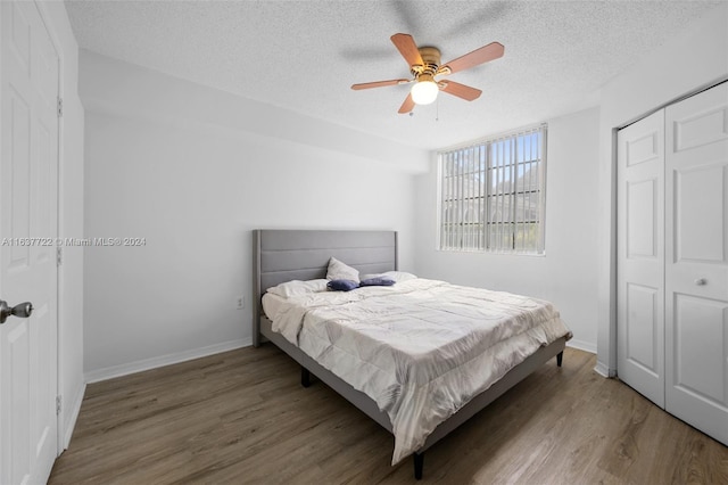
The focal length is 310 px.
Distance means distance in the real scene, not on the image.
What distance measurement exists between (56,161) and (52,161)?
69 mm

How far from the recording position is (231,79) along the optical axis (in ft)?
9.37

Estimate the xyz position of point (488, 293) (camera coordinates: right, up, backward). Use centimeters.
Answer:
(134, -54, -329)

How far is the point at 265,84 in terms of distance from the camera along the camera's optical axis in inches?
116

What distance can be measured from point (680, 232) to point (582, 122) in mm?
1792

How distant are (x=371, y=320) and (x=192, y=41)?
99.8 inches

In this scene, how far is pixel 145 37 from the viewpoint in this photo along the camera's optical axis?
2.27 m

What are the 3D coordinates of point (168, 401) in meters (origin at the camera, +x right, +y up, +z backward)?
(-1.53, -1.24, -2.40)

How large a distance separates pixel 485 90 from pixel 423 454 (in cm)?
310

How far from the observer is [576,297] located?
3.54m

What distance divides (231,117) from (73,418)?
276 cm

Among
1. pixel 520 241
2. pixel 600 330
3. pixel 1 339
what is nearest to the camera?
pixel 1 339

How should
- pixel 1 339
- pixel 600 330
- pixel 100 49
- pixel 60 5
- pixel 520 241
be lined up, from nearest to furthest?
pixel 1 339
pixel 60 5
pixel 100 49
pixel 600 330
pixel 520 241

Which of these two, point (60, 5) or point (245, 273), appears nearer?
point (60, 5)

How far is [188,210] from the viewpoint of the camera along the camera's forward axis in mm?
3182

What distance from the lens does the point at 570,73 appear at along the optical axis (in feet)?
8.83

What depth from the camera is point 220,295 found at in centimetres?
340

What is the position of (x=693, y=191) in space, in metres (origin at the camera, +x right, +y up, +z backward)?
(2.29, 0.35, -2.13)

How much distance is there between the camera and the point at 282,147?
377 cm

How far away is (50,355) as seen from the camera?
1.63m

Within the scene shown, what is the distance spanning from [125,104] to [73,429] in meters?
2.49

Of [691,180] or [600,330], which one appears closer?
[691,180]

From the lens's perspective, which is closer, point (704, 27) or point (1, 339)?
point (1, 339)
